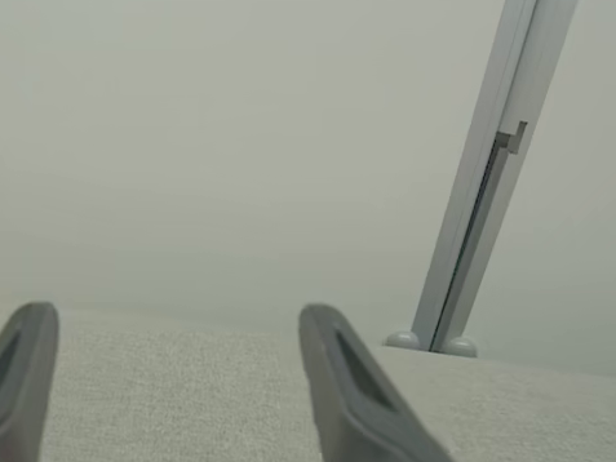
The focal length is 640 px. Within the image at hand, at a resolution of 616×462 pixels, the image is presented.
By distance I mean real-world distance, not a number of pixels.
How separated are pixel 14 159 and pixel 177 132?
18.7 centimetres

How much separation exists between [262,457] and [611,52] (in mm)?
582

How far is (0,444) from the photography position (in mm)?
71

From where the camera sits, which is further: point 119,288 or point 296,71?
point 119,288

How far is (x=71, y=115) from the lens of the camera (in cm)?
66.2

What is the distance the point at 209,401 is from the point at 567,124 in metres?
0.532

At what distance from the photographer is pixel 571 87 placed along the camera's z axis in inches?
27.92

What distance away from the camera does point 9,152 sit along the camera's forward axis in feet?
2.188

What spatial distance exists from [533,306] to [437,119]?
0.259 m

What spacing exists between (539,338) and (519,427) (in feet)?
1.448

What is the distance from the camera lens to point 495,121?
716 mm

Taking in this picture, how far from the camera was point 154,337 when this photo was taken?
41.9cm

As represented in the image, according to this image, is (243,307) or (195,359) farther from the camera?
(243,307)

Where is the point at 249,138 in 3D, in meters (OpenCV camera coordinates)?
(-0.064, -0.099, 0.689)

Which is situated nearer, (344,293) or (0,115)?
(0,115)

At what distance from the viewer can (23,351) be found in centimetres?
8.5

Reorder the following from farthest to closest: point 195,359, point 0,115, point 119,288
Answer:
point 119,288 → point 0,115 → point 195,359

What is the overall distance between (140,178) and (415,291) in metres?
0.344

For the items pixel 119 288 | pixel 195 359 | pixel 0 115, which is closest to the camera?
pixel 195 359

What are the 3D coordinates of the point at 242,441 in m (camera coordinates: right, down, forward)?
(-0.034, 0.111, 0.322)

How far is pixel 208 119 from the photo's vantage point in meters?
0.678

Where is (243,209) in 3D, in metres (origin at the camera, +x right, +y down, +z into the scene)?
(-0.073, -0.023, 0.714)

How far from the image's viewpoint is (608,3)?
68.4 centimetres
